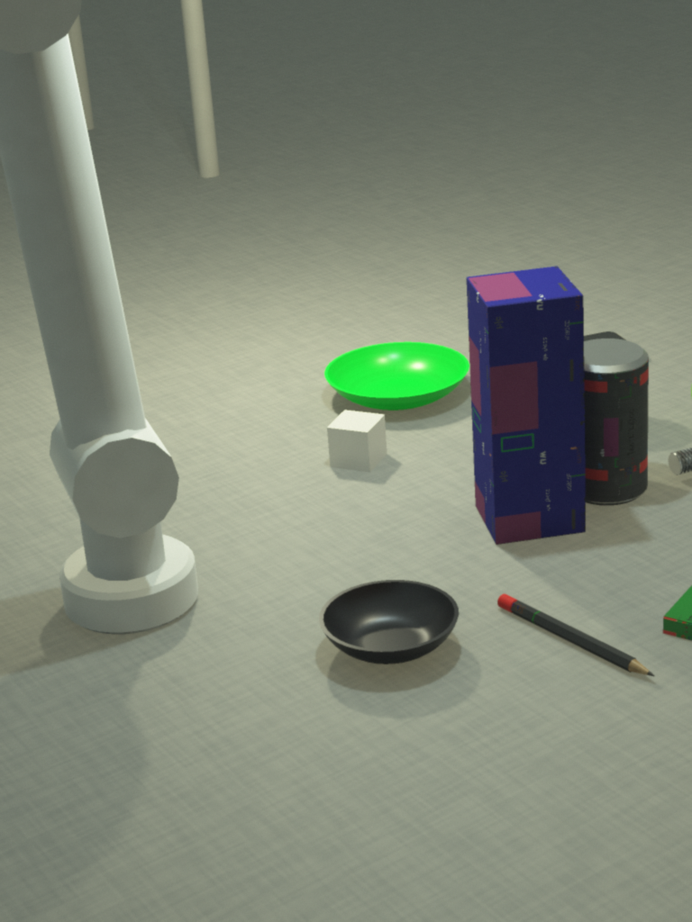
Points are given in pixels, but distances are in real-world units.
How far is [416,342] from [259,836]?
0.726 meters

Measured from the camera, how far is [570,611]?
1.229 meters

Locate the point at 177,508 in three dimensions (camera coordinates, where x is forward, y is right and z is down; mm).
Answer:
(1424, -140, 40)

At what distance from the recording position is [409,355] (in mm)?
1648

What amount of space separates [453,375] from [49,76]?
61.8 cm

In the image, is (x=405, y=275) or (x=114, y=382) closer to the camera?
(x=114, y=382)

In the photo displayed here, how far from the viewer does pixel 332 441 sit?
1.464 m

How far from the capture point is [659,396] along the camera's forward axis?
1.564 meters

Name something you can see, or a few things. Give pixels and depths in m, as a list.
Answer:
- cube (357, 440): 1.453 m
- bowl (396, 375): 1.639 m

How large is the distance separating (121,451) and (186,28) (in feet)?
3.963

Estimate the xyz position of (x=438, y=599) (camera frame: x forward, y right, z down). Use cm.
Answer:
(121.7, 6.6, 9.9)

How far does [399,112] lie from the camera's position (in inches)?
102.01

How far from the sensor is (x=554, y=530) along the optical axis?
133.1cm

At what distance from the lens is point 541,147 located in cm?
236.1

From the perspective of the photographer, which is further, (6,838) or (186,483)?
(186,483)

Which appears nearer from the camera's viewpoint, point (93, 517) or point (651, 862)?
point (651, 862)

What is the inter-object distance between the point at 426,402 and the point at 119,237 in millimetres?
706

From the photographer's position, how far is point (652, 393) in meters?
1.571
